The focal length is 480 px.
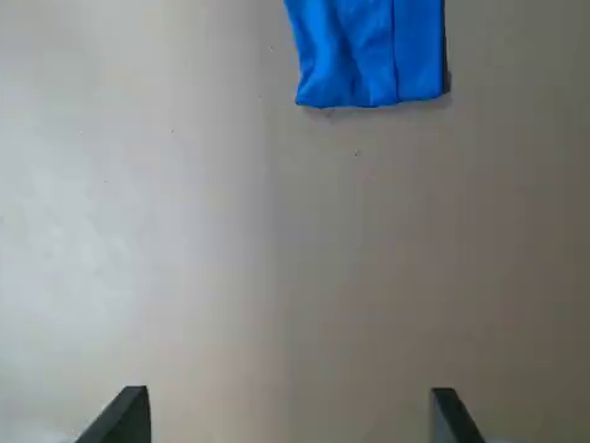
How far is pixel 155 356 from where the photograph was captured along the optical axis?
2.181ft

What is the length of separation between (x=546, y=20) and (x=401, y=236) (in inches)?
11.46

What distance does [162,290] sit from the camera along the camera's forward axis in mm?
640

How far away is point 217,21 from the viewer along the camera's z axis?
1.807 ft

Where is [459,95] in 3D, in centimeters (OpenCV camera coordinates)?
(19.0, -14.6, 53.8)

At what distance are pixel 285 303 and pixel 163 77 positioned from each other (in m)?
0.317

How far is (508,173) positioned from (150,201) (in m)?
0.443

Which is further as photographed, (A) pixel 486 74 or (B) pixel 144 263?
(B) pixel 144 263

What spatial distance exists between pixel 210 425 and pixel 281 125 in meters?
0.434

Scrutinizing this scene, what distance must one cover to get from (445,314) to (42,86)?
578 mm

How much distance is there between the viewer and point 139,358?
0.669 metres

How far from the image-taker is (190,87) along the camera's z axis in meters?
0.572

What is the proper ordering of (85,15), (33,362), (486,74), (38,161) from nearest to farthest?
(486,74) → (85,15) → (38,161) → (33,362)

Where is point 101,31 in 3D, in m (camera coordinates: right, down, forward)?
(-0.227, -0.224, 0.569)

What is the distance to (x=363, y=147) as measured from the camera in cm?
56.6

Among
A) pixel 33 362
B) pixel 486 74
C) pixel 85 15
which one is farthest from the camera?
pixel 33 362

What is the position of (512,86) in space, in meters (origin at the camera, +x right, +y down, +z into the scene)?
(0.248, -0.154, 0.529)

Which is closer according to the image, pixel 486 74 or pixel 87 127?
pixel 486 74

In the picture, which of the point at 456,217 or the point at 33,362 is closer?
the point at 456,217

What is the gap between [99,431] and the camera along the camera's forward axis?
11.6 centimetres

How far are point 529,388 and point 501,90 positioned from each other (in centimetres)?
38.9

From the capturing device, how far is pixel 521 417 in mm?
624

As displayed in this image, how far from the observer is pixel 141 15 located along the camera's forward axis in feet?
1.835
